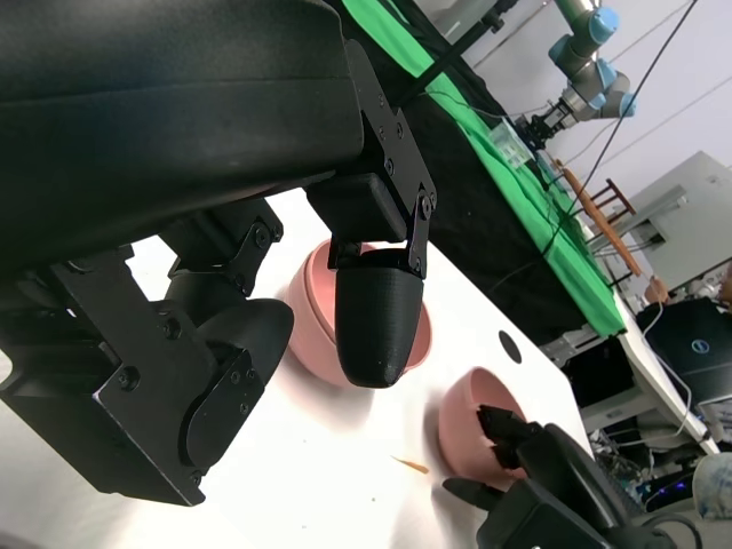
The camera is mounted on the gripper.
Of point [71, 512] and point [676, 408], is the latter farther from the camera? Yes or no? Yes
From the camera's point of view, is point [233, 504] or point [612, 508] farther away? point [612, 508]
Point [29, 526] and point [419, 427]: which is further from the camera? point [419, 427]
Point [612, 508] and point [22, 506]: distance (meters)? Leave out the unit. 0.324
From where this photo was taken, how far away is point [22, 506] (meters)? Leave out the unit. 0.185
